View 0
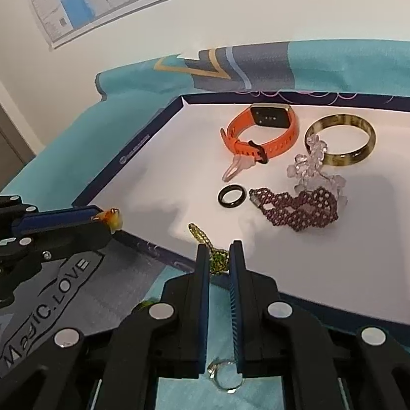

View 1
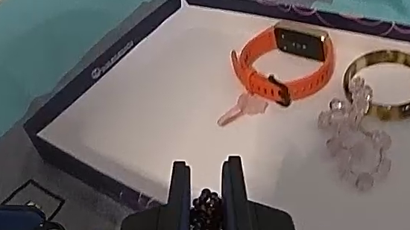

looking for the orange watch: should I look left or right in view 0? right
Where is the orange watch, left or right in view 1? right
